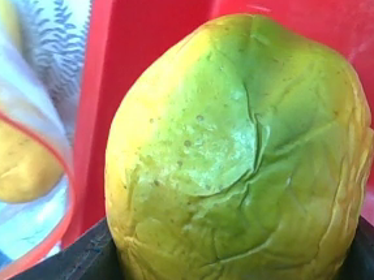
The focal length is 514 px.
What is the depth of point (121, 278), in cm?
12.1
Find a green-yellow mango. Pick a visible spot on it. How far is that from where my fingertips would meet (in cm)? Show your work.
Where the fingertips would meet: pixel (236, 221), depth ~ 14.9 cm
Green-yellow mango: pixel (239, 195), depth ~ 9.6 cm
Ahead = object depth - fingertip depth = 9.6 - 14.9 = -5.3 cm
Right of the fingertips ~ 0.1 cm
Down from the fingertips ~ -1.2 cm
Straight-line distance = sqrt(ahead**2 + right**2 + down**2) = sqrt((-5.3)**2 + 0.1**2 + (-1.2)**2) = 5.4 cm
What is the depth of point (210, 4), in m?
0.286
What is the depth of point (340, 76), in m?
0.106
